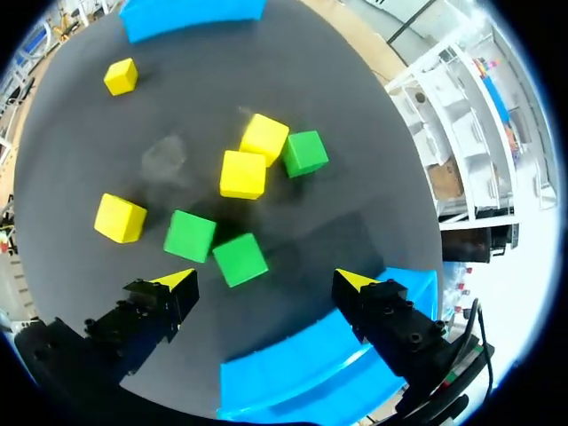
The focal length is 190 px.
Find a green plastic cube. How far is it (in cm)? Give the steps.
Position in the image: (240, 258)
Endpoints: (231, 240), (250, 280)
Span in pixels = sqrt((250 - 231)**2 + (280 - 240)**2) = 44 px
True span ~ 2.9 cm
Distance = focal length * true span / span in pixels = 190 * 2.9 / 44 = 12.5 cm
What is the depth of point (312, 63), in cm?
19.0
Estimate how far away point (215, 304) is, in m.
0.14
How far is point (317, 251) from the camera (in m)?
0.16
